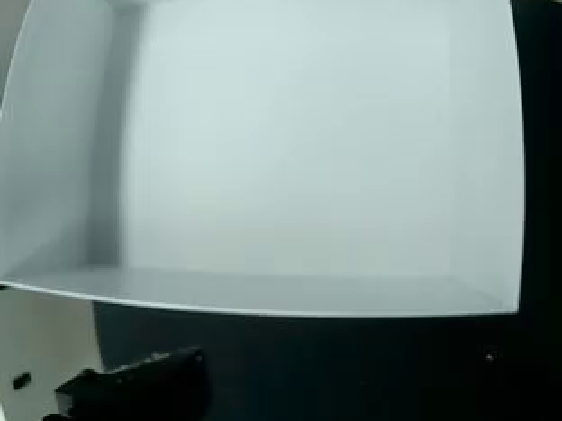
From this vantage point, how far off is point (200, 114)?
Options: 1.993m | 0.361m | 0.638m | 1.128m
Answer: 0.361m
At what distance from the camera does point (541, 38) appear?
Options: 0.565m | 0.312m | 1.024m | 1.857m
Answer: 0.312m
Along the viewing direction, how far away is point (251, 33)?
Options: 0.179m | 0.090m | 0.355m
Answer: 0.355m
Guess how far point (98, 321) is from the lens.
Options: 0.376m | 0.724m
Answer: 0.376m
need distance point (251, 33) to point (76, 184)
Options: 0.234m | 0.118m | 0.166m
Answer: 0.234m
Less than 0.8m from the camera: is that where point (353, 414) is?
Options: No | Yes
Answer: Yes
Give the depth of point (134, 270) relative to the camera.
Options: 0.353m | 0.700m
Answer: 0.353m
